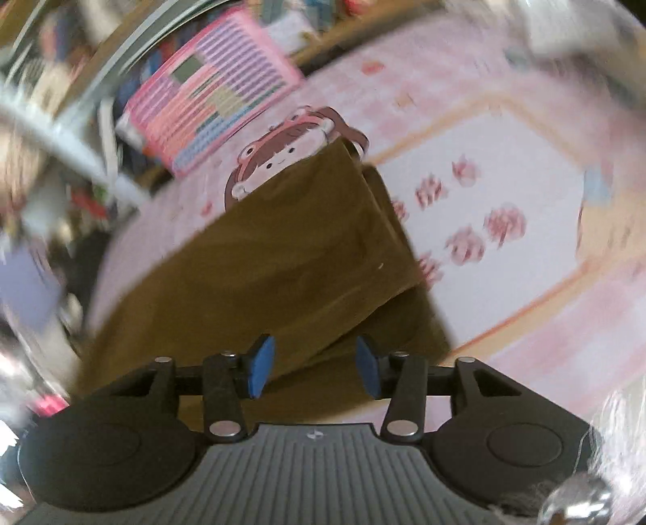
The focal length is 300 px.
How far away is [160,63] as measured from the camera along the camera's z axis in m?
0.460

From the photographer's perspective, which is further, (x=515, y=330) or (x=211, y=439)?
(x=515, y=330)

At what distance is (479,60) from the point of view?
0.835 ft

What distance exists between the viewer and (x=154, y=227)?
51.0cm

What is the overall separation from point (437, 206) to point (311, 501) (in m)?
0.218

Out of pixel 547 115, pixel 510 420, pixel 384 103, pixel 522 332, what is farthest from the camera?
pixel 384 103

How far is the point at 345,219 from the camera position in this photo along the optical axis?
239mm

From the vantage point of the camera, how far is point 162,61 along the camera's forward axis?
0.458 m

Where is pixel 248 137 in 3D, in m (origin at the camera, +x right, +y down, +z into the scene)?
(-0.104, -0.214, 0.452)

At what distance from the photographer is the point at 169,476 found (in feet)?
0.130

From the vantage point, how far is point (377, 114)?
0.302 meters

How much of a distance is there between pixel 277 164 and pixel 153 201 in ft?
1.268

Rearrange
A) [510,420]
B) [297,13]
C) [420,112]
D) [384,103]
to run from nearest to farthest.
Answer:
[510,420] < [420,112] < [384,103] < [297,13]

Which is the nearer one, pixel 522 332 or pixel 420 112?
pixel 522 332

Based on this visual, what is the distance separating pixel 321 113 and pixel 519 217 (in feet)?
0.952

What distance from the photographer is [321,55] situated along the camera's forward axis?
47.1 centimetres

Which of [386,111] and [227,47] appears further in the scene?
[227,47]

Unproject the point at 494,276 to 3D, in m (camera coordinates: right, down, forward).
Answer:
(0.117, 0.005, 0.168)

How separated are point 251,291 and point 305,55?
0.477m

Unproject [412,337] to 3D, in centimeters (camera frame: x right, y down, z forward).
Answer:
(6.2, 4.3, 17.8)

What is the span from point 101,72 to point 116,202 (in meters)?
0.366

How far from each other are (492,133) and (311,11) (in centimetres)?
48.3

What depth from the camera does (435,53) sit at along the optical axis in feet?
0.994
